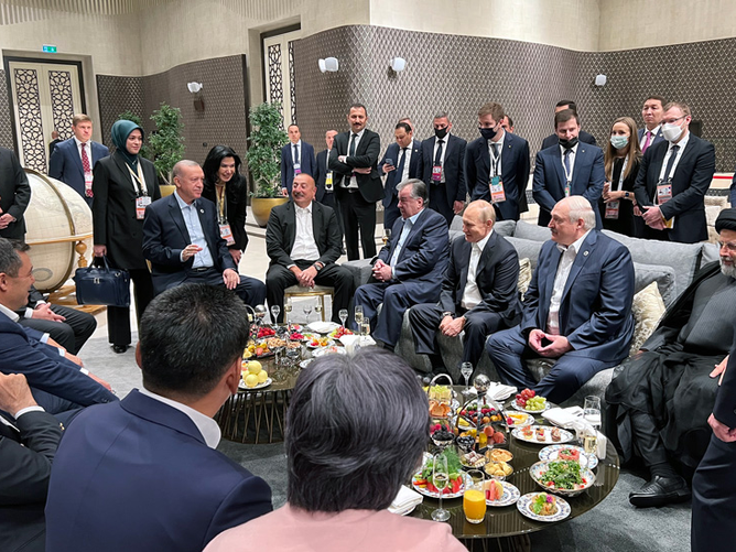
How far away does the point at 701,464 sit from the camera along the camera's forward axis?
2.03m

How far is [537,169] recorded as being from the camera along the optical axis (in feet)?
18.3

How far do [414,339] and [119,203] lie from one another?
8.22 feet

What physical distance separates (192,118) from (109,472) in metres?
13.9

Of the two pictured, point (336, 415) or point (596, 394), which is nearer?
point (336, 415)

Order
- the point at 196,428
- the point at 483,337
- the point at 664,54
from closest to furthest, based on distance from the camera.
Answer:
the point at 196,428
the point at 483,337
the point at 664,54

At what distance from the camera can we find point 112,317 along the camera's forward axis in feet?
17.3

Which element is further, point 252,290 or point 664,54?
point 664,54

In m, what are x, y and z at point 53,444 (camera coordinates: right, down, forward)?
(-1.00, 0.54, 2.12)

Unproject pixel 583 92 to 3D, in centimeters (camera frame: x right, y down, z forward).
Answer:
(415, -355, 1241)

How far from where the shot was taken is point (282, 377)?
3515mm

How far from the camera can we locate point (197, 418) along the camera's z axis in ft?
4.82

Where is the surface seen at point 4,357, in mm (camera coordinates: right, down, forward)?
(-1454, 327, 2682)

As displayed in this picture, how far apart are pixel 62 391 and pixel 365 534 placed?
231 cm

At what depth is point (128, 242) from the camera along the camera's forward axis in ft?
16.9

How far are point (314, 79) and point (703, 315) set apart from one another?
874 centimetres

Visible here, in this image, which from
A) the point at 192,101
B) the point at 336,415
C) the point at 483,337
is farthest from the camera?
the point at 192,101

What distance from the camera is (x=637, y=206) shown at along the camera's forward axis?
532 cm

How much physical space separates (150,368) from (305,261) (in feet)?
13.7

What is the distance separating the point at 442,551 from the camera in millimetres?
977

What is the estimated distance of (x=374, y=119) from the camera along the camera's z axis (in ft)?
33.2

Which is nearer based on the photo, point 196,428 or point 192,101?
point 196,428

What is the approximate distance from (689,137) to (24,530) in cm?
498
